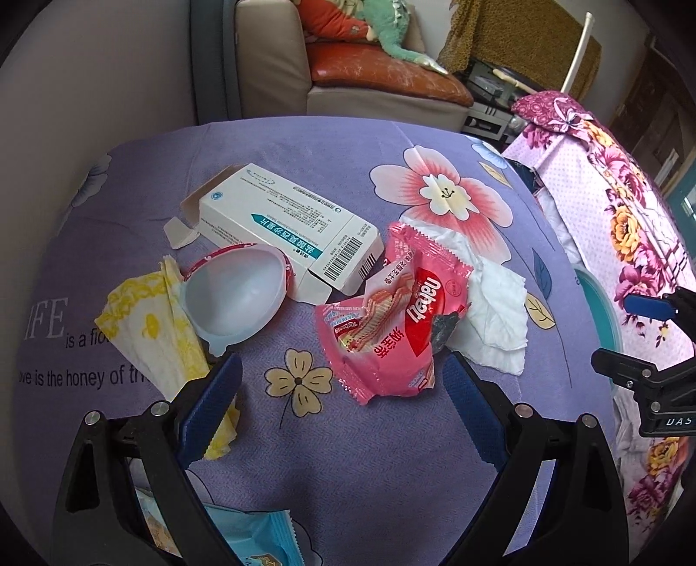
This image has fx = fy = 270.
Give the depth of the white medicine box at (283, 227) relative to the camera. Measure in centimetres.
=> Approx. 17.7 cm.
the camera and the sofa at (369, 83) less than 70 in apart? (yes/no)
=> Yes.
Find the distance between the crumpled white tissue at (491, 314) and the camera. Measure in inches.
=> Approx. 7.0 in.
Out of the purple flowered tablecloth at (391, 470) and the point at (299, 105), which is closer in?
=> The purple flowered tablecloth at (391, 470).
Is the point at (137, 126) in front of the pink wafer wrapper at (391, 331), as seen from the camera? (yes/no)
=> No.
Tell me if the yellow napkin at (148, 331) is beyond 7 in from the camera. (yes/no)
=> No.
